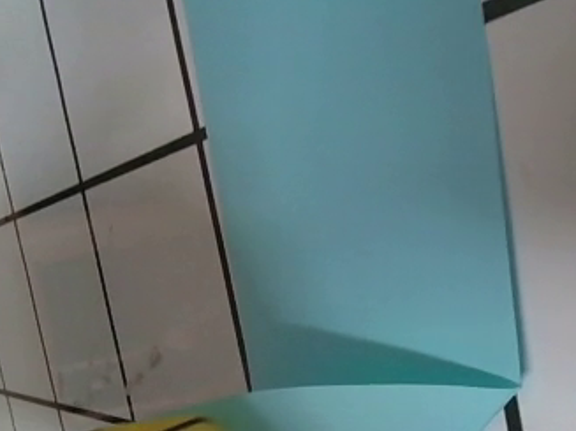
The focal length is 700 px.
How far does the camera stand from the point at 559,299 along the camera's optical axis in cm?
12.0

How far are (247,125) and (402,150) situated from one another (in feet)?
0.19

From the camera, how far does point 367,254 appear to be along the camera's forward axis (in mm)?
161

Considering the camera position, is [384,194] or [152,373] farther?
[152,373]

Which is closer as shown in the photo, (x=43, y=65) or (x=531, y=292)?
(x=531, y=292)

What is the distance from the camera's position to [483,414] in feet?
0.45

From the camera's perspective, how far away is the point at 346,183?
0.16 m

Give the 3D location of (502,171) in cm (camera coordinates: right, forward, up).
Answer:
(4.0, 12.6, 0.8)

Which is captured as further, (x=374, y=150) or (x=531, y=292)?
(x=374, y=150)

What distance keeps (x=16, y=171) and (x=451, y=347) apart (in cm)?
27.7

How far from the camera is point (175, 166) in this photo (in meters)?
0.23

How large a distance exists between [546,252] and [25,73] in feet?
0.88

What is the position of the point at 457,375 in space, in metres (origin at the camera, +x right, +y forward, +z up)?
(0.036, 0.143, -0.034)

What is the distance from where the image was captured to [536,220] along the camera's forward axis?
122 mm

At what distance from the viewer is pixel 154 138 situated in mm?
238

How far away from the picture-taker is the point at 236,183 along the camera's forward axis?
201 mm

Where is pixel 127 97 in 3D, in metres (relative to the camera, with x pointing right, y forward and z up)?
(-0.053, 0.248, 0.040)

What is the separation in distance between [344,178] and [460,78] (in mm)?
42

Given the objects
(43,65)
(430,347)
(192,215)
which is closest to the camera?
(430,347)

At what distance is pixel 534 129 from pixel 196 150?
12.0 cm

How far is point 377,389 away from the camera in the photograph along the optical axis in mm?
164

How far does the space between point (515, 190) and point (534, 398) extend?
0.132 ft

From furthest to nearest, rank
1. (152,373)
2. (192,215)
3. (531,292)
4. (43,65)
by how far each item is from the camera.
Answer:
(43,65) > (152,373) > (192,215) > (531,292)
